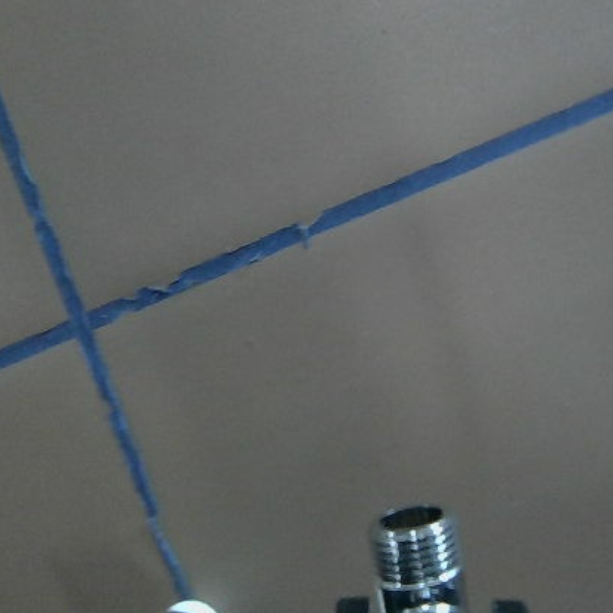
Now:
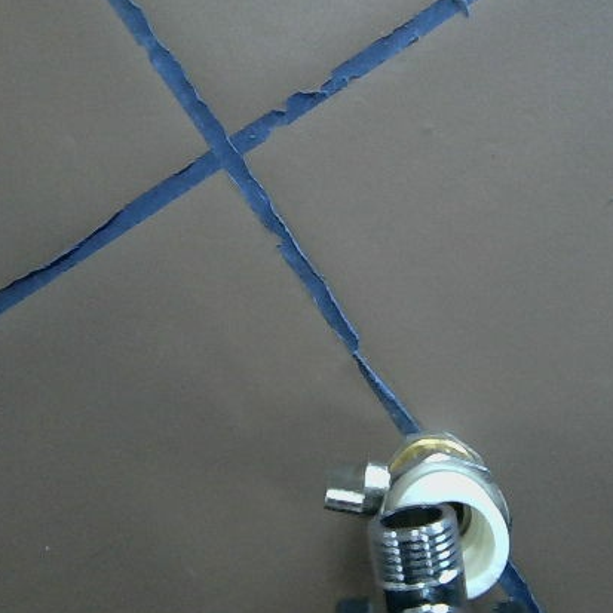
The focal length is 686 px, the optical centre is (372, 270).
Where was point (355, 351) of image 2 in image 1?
[151, 518]
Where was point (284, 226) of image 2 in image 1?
[114, 399]
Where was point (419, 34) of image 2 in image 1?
[260, 256]
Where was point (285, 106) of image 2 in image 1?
[135, 296]
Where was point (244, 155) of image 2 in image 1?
[94, 330]
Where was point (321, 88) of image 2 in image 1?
[167, 287]
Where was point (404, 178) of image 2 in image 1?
[220, 381]
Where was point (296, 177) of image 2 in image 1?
[132, 359]
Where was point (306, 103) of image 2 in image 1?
[152, 297]
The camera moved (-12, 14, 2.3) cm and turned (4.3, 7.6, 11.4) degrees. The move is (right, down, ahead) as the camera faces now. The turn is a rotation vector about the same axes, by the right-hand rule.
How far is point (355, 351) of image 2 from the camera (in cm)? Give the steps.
In image 1: (151, 518)
Lens distortion: small
Corrected for the turn = (151, 518) rotated by (-4.3, -7.6, -11.4) degrees = (101, 644)
Parallax in y = 644 - 351 = 293 px
Pixels from centre = 644 - 270 = 374 px
Depth = (focal length * move down - pixels from centre * move ahead) / parallax = (686 * 14 - 374 * 2.3) / 293 = (9604 - 860.2) / 293 = 8743.8 / 293 = 29.8 cm
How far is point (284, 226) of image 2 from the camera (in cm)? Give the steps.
In image 1: (114, 399)
Lens distortion: small
Corrected for the turn = (114, 399) rotated by (-4.3, -7.6, -11.4) degrees = (37, 525)
Parallax in y = 525 - 226 = 299 px
Pixels from centre = 525 - 270 = 255 px
Depth = (focal length * move down - pixels from centre * move ahead) / parallax = (686 * 14 - 255 * 2.3) / 299 = (9604 - 586.5) / 299 = 9017.5 / 299 = 30.2 cm
